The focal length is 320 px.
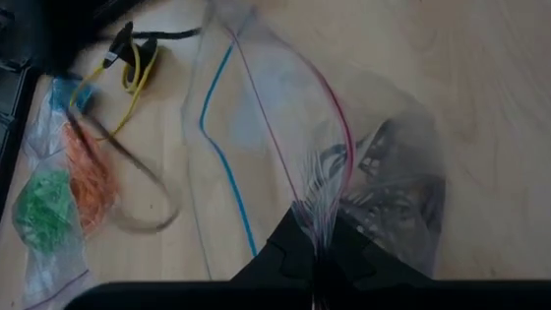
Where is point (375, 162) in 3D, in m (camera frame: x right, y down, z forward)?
(0.067, 0.005, 0.212)

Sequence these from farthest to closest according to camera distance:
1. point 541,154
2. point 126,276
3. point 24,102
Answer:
point 24,102, point 126,276, point 541,154

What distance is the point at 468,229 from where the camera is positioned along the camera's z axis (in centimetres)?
17.9

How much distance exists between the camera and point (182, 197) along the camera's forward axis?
1.003 ft

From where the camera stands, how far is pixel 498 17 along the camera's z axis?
212 mm

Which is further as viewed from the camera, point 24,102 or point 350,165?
point 24,102

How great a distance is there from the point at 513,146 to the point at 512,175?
0.018 m

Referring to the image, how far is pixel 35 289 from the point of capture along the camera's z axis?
0.374m

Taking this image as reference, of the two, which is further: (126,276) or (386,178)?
(126,276)

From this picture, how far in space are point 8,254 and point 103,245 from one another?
0.687 feet

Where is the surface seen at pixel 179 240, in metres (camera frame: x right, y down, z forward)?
(-0.086, 0.077, 0.289)

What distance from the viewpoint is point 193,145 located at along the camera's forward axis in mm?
323

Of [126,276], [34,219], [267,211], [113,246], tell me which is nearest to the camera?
[267,211]

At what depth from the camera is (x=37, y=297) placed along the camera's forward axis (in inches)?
14.53

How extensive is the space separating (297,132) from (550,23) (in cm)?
18.0

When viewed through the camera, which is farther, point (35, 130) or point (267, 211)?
point (35, 130)

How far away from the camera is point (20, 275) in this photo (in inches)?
15.92

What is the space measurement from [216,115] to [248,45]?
0.266 feet

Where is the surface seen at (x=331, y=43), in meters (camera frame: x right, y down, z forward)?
(0.049, -0.097, 0.278)

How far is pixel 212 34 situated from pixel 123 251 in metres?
0.254

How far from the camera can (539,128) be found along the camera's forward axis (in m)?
0.178

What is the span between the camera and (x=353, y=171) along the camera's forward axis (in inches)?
8.57

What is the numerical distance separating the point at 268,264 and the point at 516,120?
19.4 centimetres
